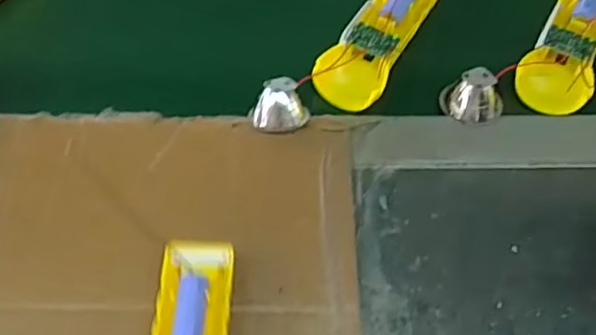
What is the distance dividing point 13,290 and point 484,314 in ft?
0.945

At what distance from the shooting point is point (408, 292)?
1.293 feet

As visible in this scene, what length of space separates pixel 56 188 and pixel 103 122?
5.7 centimetres

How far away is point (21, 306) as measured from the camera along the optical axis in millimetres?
377

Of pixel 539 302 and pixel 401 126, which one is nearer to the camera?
pixel 539 302

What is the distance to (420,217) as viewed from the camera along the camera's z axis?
41.1cm

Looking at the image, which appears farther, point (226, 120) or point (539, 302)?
point (226, 120)

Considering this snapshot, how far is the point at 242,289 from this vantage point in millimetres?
385

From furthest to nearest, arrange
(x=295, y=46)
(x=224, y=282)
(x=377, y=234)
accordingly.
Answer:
(x=295, y=46) → (x=377, y=234) → (x=224, y=282)

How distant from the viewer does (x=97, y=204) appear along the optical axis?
1.324ft

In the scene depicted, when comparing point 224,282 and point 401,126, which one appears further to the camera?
point 401,126

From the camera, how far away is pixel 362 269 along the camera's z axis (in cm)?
39.9

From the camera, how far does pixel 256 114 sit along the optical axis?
0.429 metres

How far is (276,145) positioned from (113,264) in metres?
0.130

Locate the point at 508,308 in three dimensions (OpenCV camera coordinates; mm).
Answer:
(127, 85, 388)

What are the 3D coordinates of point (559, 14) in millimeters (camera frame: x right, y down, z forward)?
(181, -106, 442)

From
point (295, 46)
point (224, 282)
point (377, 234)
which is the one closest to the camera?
point (224, 282)

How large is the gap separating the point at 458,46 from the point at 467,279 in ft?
0.539

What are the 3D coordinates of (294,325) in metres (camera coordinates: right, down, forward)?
(-0.002, 0.094, 0.377)

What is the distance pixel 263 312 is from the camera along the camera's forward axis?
380mm

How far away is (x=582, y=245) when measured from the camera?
395mm

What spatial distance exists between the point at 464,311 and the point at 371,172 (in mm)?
104

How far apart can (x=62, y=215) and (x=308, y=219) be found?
0.159m
